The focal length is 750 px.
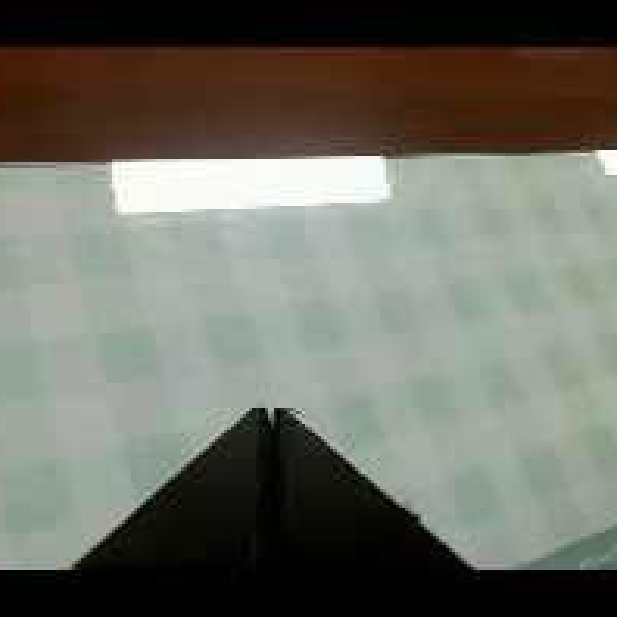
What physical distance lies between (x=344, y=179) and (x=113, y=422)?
1.019 ft

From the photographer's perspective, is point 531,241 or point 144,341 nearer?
point 144,341

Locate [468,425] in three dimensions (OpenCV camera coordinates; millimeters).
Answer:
(127, 93, 595)

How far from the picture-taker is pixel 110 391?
1.576ft

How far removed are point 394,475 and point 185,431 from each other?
0.518 ft

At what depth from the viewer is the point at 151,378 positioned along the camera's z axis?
19.57 inches

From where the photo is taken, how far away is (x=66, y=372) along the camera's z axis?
1.554ft

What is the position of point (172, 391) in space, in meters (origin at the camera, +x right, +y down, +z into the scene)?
(-0.091, 0.056, 0.500)

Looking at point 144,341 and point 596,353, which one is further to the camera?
point 596,353

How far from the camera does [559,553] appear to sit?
576mm

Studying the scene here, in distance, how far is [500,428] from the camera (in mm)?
608

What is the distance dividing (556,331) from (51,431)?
45.5 cm

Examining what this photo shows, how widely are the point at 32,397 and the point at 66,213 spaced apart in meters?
0.142

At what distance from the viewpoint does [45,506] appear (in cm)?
43.0

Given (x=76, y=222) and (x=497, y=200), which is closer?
(x=76, y=222)

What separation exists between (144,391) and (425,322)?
250mm

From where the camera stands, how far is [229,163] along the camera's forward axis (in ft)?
2.023

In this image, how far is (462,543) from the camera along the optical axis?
0.542m

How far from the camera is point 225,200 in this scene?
0.596 metres

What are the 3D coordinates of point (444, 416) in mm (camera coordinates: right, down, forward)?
(106, 84, 589)

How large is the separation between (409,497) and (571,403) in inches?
7.90
